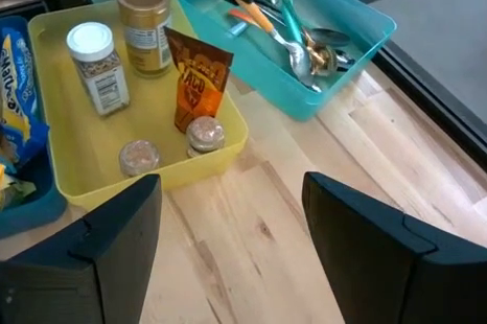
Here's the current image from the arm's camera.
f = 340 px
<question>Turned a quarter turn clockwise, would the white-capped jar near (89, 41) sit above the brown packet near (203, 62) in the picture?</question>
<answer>Yes.</answer>
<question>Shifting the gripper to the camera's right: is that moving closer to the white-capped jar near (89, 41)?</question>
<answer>No.</answer>
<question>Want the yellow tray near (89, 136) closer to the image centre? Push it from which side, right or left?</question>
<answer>Left.</answer>
